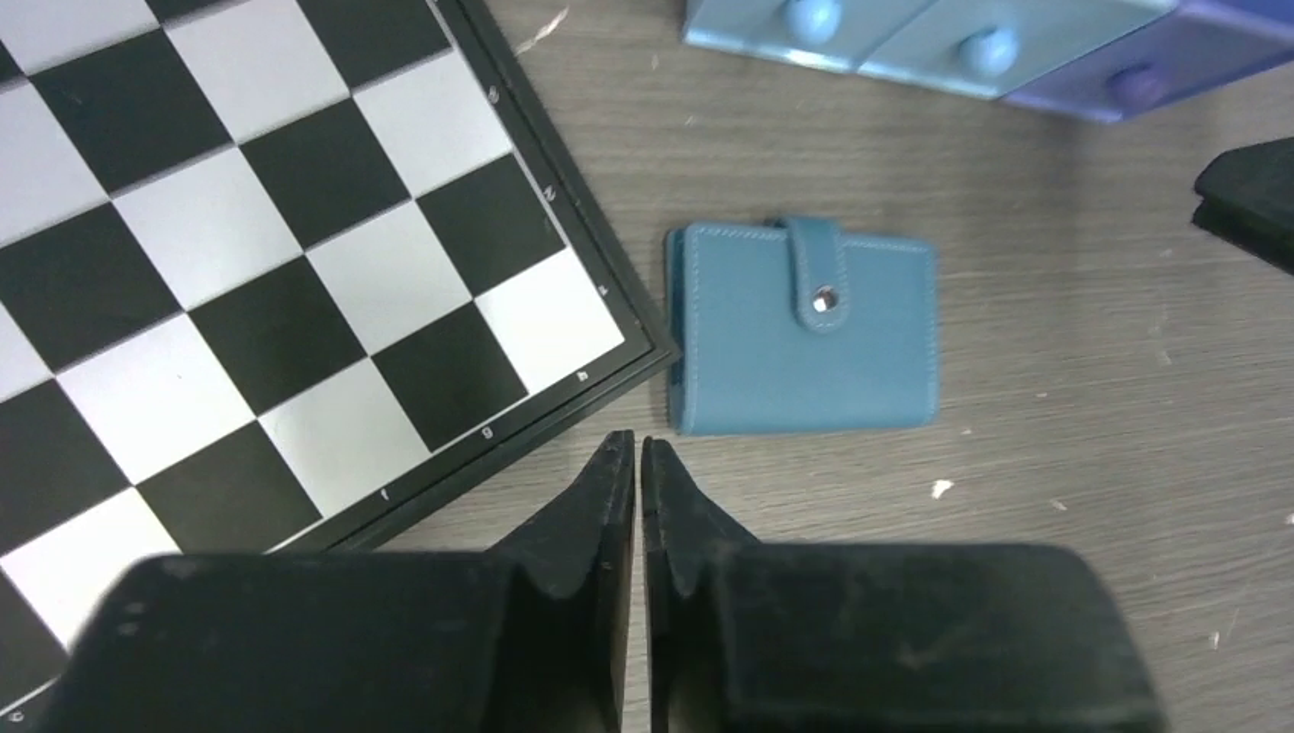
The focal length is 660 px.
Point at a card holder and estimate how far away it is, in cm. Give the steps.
Pixel: (801, 301)
Endpoints: (800, 217), (804, 431)
Span in the image = √((804 − 800)² + (431 − 217)²) = 214 px
Physical span ≈ 7.9 cm
Distance = focal length × physical span / span in the image = 660 × 7.9 / 214 = 24.4 cm
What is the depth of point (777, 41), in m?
0.25
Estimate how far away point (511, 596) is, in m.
0.04
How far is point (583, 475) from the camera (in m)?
0.12
